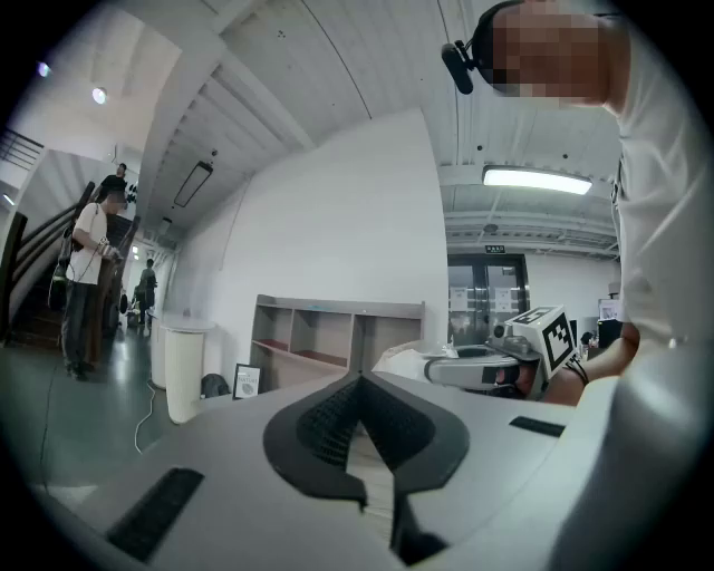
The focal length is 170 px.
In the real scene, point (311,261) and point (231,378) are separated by 121 cm, point to point.
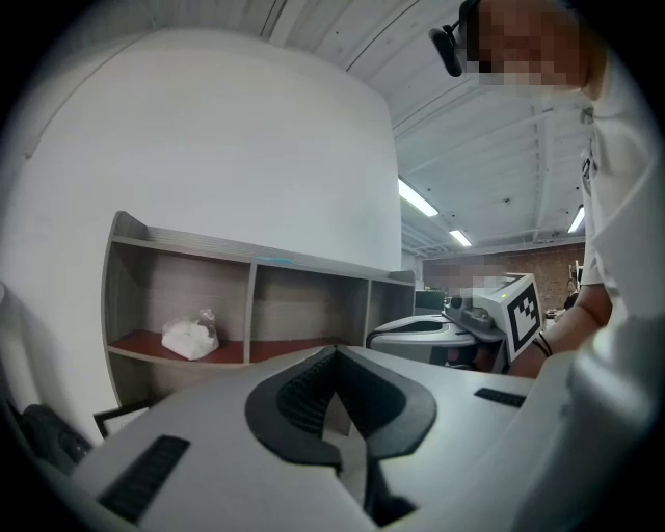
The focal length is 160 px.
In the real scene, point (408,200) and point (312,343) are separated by 213 cm, point to point.
